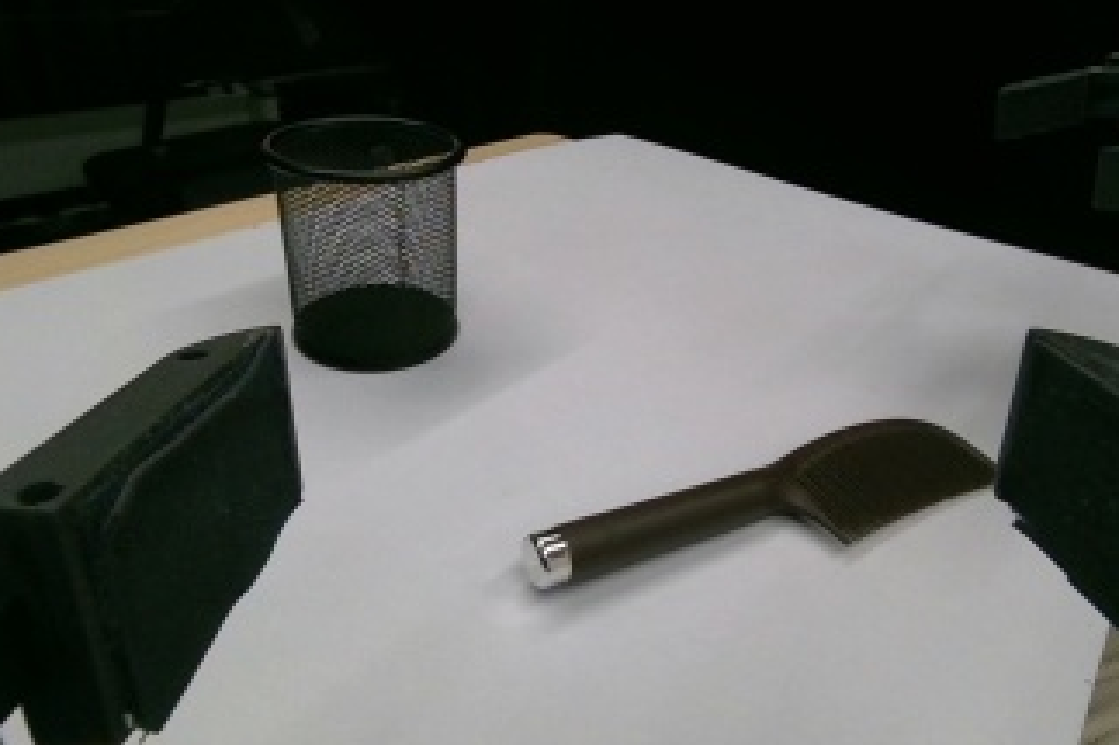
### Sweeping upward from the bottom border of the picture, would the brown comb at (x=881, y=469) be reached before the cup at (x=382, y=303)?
yes

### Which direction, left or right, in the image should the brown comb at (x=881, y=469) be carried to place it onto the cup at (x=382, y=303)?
left

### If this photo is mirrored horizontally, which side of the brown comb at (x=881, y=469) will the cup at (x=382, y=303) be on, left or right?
right

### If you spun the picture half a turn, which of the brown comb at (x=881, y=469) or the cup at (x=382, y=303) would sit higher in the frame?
the brown comb

